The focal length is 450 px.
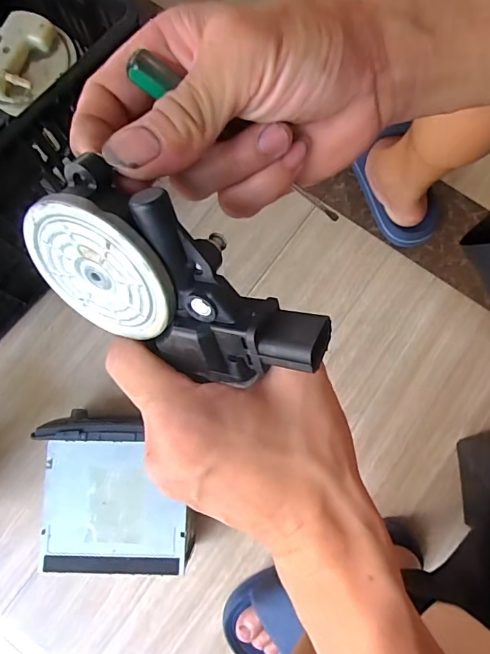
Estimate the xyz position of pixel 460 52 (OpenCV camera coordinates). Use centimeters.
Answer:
(9.7, -12.4, 20.2)

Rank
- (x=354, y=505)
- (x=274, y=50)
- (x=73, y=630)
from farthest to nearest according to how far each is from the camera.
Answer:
(x=73, y=630)
(x=354, y=505)
(x=274, y=50)

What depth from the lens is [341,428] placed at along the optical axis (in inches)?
7.64

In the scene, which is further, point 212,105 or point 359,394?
point 359,394

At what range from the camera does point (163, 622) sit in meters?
0.616

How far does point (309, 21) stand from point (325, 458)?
0.168m

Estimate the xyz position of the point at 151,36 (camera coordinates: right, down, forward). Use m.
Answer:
(-0.038, -0.118, 0.182)

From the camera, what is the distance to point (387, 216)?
70.4cm

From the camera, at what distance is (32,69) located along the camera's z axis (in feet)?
1.706

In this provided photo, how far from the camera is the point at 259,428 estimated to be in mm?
178

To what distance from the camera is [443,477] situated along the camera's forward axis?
661 millimetres

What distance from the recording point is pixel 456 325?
27.76 inches

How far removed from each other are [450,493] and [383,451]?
0.361 feet

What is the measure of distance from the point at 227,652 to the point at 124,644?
5.55 inches

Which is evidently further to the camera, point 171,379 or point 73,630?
point 73,630

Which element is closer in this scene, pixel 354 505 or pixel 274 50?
pixel 274 50

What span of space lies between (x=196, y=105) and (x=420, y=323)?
62.5 cm

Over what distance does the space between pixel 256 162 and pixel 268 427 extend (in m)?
0.110

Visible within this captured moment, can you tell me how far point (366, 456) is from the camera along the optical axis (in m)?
0.665

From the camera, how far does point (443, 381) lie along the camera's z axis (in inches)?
27.41

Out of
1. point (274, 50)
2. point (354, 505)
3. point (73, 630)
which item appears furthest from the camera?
point (73, 630)

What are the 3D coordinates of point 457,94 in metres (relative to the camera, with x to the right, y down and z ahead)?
(0.103, -0.112, 0.216)

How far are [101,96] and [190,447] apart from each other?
145 mm
